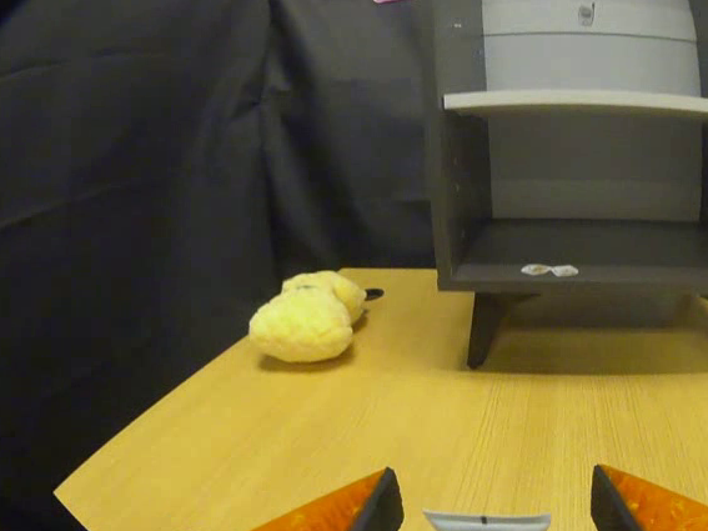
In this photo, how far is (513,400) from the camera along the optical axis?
14.05 inches

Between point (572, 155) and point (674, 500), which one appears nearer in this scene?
point (674, 500)

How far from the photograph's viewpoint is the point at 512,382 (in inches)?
15.19

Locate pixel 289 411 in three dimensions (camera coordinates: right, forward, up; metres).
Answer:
(-0.082, 0.412, -0.176)

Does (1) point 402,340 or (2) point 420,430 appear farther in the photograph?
(1) point 402,340

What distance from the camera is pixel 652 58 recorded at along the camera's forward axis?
1.306 ft

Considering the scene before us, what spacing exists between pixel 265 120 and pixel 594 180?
27.10 inches

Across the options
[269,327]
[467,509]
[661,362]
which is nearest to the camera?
[467,509]

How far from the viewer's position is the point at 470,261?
17.65 inches

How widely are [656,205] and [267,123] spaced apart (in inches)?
30.91

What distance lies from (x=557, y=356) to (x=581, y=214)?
0.27 metres

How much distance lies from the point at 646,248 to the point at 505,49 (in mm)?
401

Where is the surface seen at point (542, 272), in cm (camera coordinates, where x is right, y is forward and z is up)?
(19.2, 38.1, -0.8)

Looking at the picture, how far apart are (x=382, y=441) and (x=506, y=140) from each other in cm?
49.3

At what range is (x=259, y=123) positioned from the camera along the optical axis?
2.740 feet

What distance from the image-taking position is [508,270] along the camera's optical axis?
40.4 cm

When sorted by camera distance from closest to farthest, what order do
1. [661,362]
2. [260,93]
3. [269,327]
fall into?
[661,362] < [269,327] < [260,93]

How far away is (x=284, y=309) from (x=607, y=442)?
0.39m

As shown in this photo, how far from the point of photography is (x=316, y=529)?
0.10 m

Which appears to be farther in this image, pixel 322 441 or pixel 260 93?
pixel 260 93

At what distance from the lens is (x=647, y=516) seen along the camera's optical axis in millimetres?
69

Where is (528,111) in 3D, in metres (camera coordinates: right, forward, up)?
(0.160, 0.349, 0.182)

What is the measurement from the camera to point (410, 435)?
1.122ft
